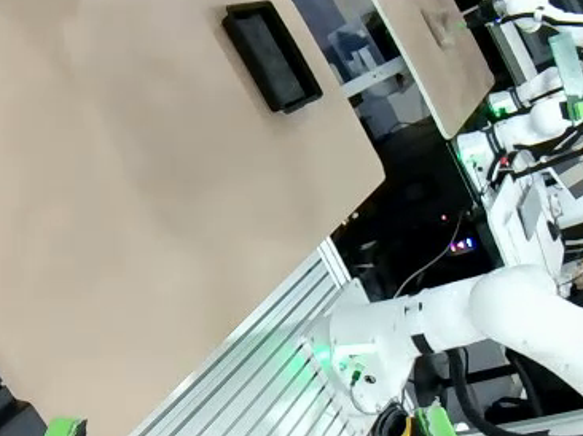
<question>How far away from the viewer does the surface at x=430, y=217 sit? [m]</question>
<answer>2.119 metres.</answer>
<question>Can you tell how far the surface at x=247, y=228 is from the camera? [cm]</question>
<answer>74.7 centimetres.</answer>
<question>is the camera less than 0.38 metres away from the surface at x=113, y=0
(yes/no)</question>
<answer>No.</answer>
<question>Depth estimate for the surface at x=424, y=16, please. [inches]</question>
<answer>87.1 inches.</answer>
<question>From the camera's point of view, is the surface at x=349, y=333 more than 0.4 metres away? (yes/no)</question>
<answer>Yes.</answer>
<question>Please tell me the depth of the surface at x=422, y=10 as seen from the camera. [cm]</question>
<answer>221.5 centimetres.</answer>
